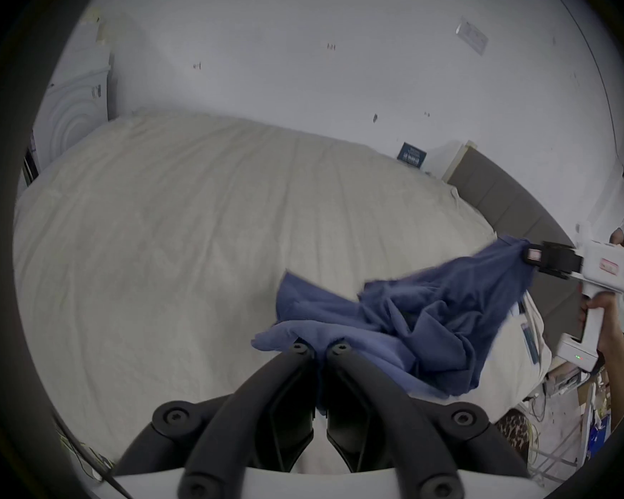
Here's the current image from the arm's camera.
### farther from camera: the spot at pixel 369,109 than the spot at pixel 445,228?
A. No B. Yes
B. Yes

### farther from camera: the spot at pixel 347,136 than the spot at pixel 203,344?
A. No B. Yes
B. Yes

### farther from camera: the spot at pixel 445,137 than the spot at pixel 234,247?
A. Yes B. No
A. Yes

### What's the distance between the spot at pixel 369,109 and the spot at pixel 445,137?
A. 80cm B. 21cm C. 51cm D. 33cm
C. 51cm

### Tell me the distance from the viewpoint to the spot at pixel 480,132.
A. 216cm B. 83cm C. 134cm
B. 83cm

